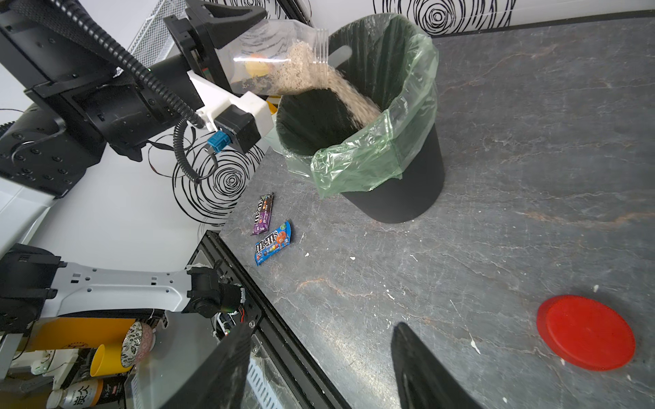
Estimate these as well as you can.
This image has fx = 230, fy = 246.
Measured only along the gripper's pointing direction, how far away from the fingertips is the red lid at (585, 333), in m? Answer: 0.101 m
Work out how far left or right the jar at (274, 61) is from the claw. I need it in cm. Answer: left 5.6 cm
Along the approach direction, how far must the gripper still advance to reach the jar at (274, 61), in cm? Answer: 23.8 cm
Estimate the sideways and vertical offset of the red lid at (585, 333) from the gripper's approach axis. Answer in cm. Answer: right 28.1 cm, down 13.7 cm
